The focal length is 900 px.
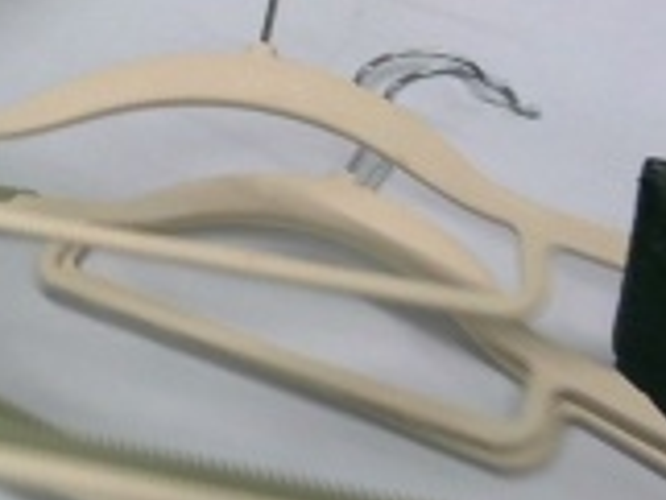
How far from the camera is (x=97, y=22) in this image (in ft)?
1.238

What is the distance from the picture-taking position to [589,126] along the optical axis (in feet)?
1.054

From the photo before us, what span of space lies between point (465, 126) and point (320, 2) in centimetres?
9.9

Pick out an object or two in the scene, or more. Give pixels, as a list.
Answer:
- hangers (250, 233)

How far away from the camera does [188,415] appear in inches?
9.68

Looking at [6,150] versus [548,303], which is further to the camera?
[6,150]

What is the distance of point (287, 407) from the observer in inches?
9.74

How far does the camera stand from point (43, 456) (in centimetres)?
23.3

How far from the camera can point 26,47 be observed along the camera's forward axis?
1.207ft

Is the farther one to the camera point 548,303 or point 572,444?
point 548,303

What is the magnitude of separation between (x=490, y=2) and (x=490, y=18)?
12mm

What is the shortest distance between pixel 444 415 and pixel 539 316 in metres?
0.044

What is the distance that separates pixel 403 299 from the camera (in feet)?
0.858

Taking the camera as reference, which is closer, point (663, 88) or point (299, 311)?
point (299, 311)

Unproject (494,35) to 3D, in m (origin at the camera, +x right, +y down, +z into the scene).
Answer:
(0.062, -0.085, 0.360)

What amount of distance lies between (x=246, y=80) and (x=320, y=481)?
0.352 feet

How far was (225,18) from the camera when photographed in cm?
37.6

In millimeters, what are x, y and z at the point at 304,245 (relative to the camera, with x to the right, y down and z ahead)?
(-10, -2, 287)
